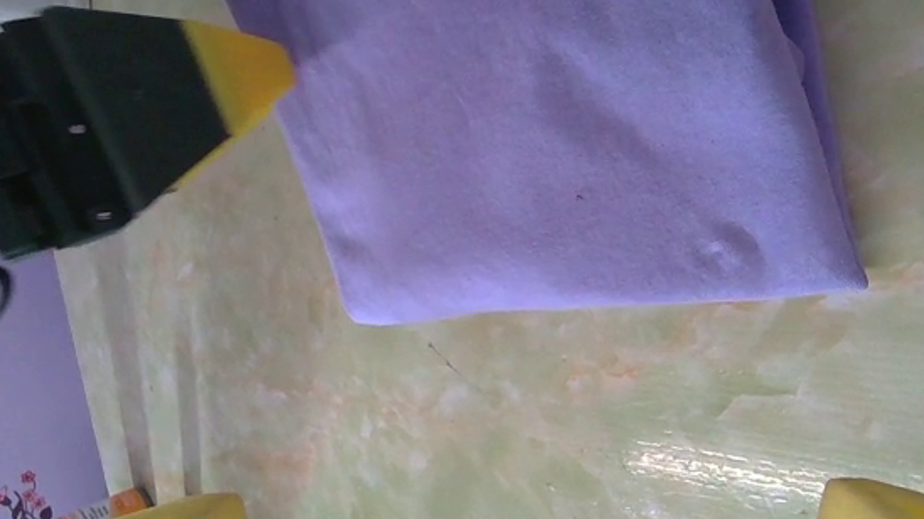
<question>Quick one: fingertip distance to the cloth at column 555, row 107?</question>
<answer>12.7 cm</answer>
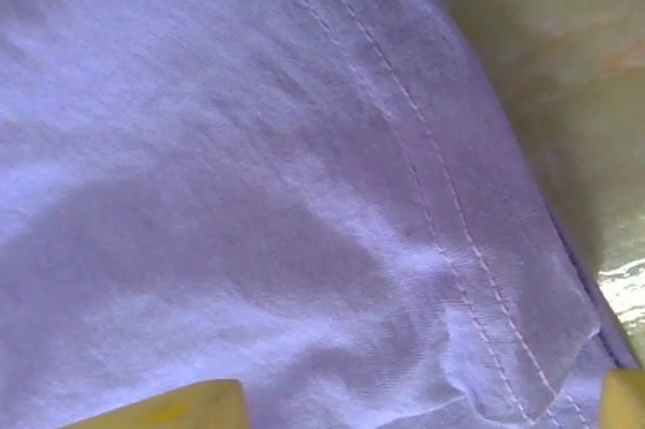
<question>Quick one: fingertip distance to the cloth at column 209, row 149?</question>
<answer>7.4 cm</answer>
